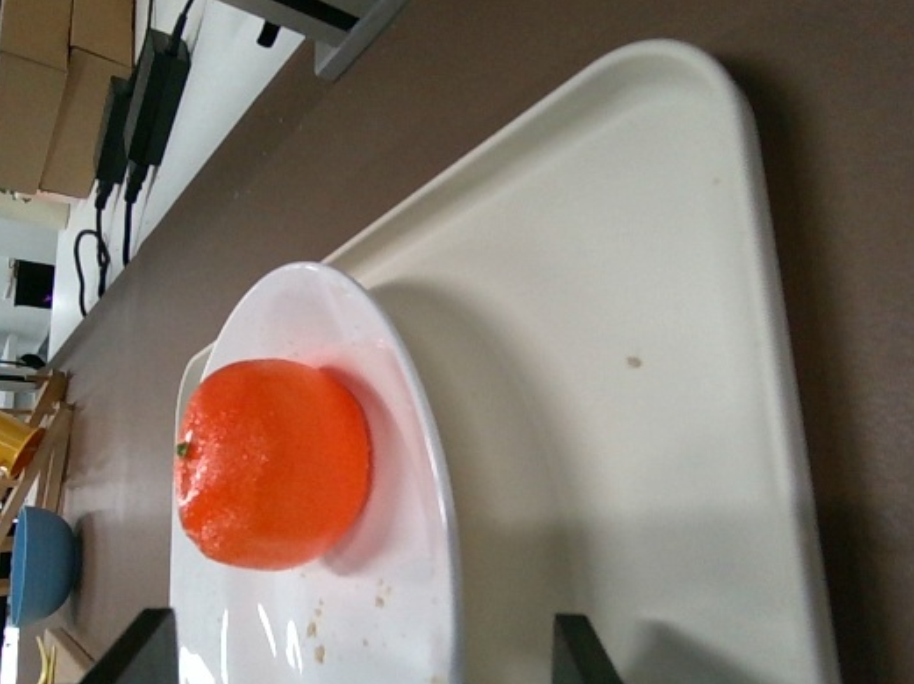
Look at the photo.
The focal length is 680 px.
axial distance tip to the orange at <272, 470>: 5 cm
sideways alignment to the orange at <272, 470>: left by 3 cm
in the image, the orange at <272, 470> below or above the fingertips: above
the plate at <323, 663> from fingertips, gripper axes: left by 2 cm, down by 6 cm, forward by 10 cm
